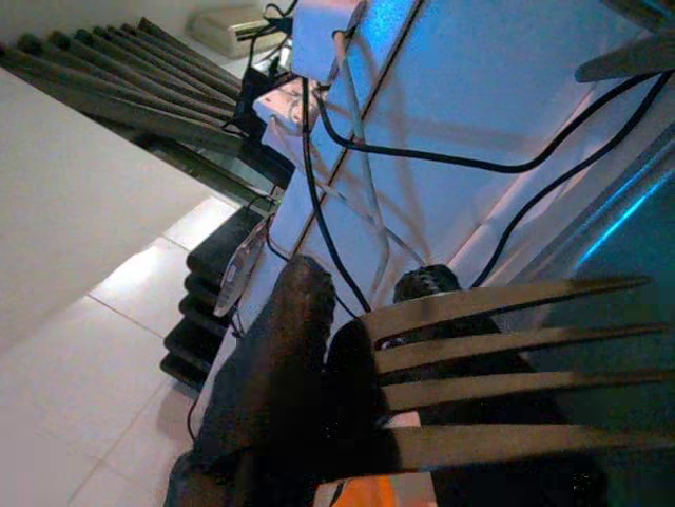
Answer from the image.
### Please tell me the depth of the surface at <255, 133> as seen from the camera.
50.3 cm

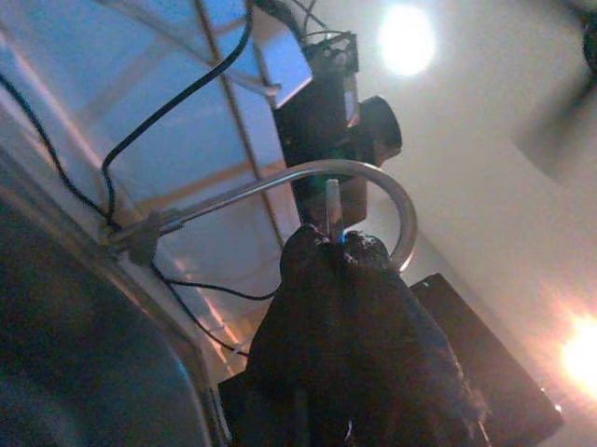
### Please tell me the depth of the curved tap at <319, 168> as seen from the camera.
42.5 cm

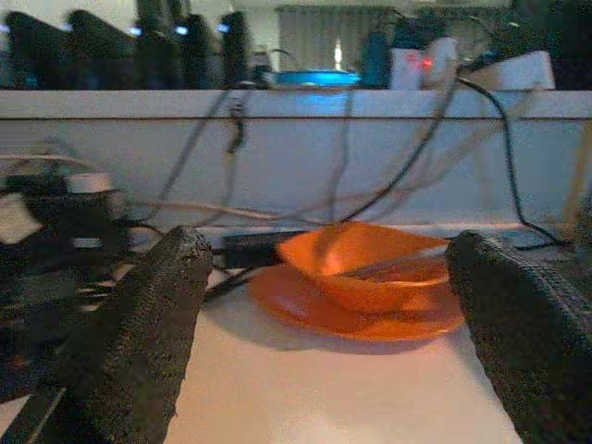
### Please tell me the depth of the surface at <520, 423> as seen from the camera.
7.1 cm

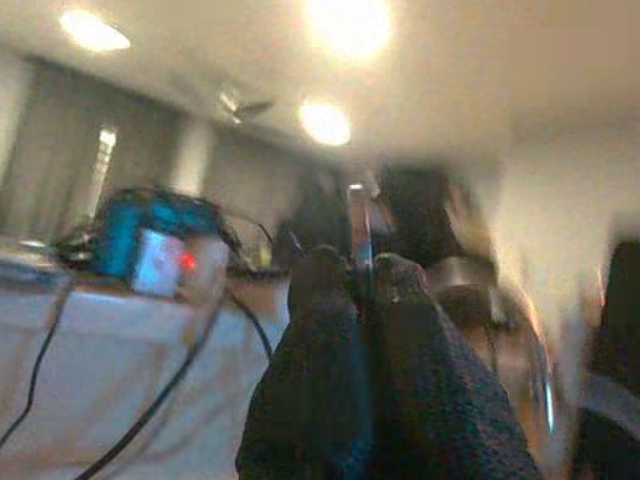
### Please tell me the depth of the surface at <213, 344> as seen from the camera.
49.4 cm

